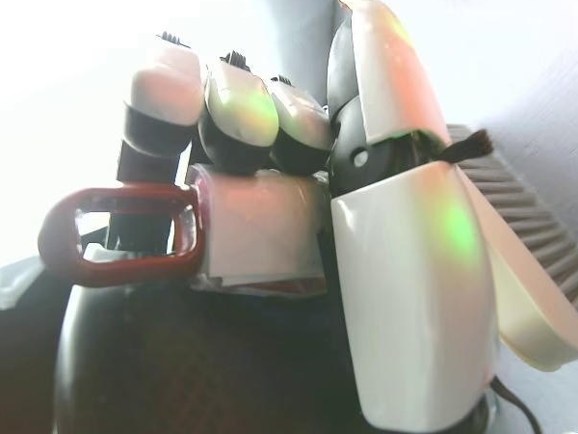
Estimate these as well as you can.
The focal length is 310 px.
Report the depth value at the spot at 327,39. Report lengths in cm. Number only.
38.8

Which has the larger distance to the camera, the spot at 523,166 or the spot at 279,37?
spot at 279,37

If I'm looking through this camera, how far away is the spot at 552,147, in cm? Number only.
17.6

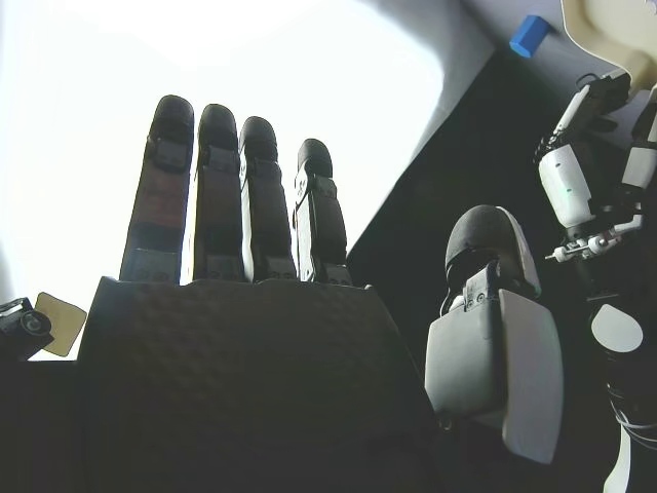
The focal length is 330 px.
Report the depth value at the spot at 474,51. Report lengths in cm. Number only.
49.6

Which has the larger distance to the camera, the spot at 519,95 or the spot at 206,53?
spot at 519,95

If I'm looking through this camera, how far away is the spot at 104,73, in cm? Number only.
31.9

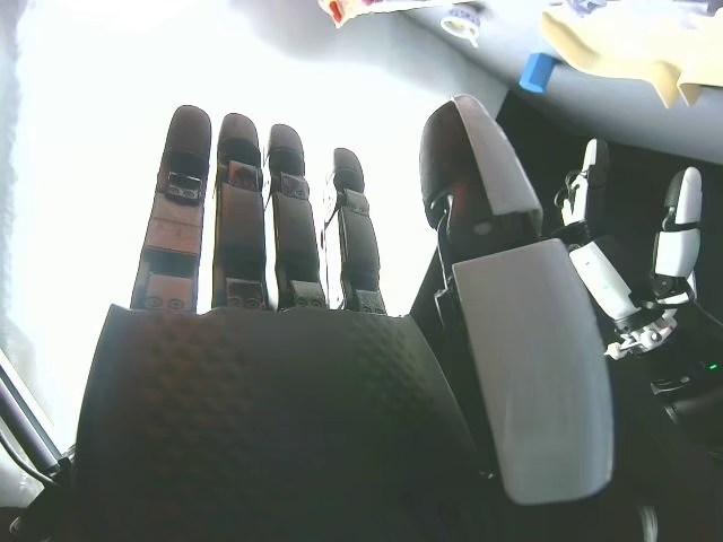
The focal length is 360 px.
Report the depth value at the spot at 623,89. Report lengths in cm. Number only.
41.5

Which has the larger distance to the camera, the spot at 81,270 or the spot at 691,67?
spot at 81,270

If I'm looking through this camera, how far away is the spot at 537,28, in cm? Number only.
35.8

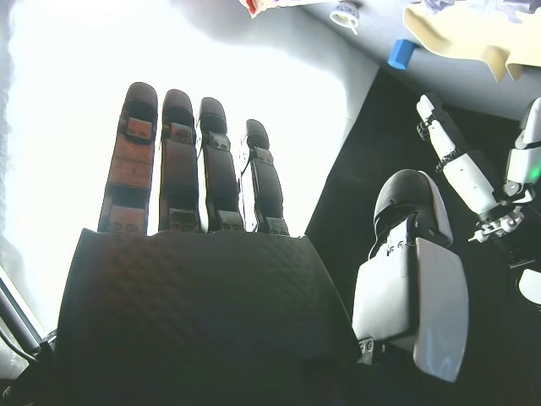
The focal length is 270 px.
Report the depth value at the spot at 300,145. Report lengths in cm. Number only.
51.9

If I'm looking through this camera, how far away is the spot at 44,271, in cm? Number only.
38.4

